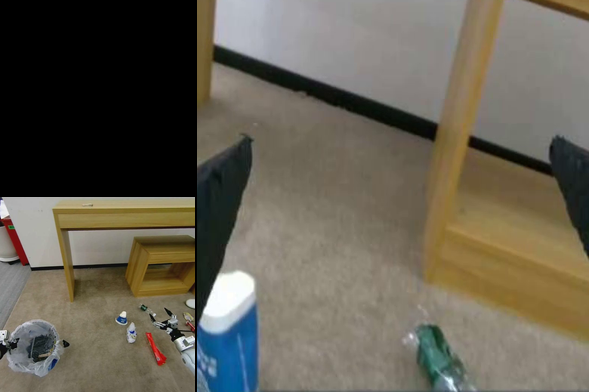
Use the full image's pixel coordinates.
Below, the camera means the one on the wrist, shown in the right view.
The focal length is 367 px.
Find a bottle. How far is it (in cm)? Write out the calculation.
Position in the image: (437, 358)
Opposite edges: (423, 371), (454, 353)
Apparent size = sqrt((454 - 423)^2 + (371 - 353)^2) = 36 px
Physical size ≈ 4.9 cm
Distance = focal length * physical size / apparent size = 367 * 4.9 / 36 = 50.0 cm
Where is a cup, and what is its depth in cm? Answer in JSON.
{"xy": [220, 341], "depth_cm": 35.6}
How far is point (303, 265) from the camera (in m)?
0.628
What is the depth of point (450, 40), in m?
1.180
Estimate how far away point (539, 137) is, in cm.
119.8
